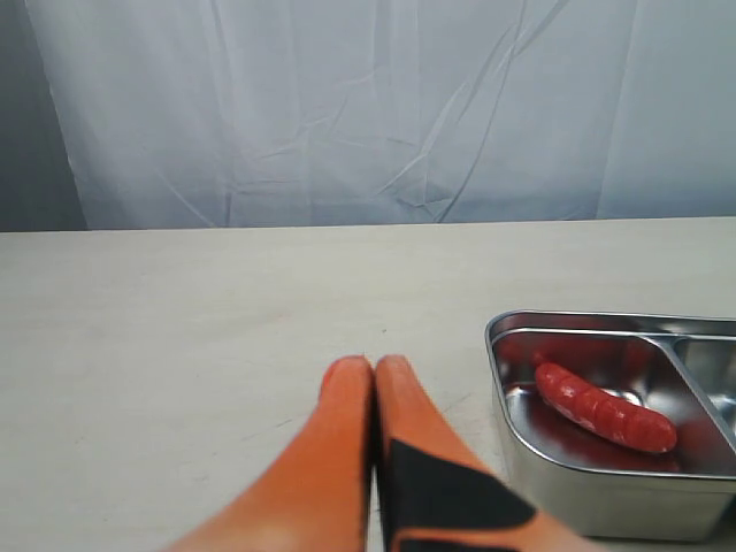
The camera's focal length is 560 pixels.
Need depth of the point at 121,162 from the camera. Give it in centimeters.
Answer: Roughly 72.5 cm.
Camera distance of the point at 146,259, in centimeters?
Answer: Around 62.2 cm.
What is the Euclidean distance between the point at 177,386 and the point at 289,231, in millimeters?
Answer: Close to 294 mm.
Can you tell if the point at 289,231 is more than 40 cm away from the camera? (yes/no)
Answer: Yes
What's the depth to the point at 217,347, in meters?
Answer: Approximately 0.478 m.
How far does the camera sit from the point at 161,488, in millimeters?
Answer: It's roughly 350 mm from the lens.
